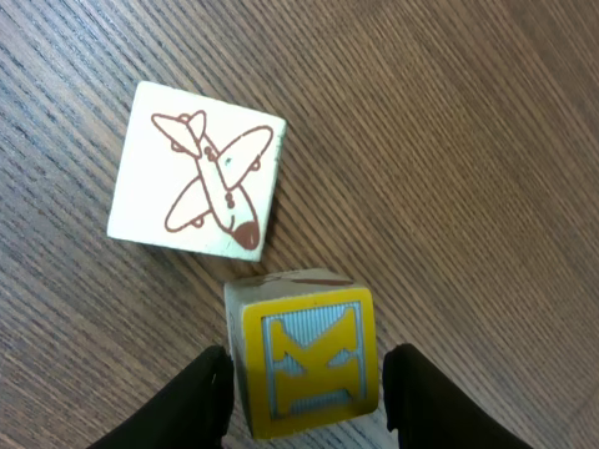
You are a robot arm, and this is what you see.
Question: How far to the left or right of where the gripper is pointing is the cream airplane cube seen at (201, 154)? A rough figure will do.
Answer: Should be 2cm left.

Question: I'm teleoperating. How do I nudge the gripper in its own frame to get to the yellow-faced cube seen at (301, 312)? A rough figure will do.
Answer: It's 0cm left, 2cm up and 0cm back.

